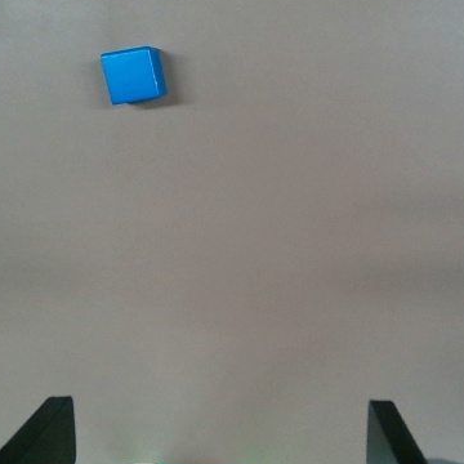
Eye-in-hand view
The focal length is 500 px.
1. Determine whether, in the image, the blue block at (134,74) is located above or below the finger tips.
Above.
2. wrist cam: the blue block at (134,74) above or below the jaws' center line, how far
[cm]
17.5 centimeters up.
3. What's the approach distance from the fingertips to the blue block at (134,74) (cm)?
35.1 centimeters.
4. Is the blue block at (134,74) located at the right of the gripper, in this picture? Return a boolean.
False
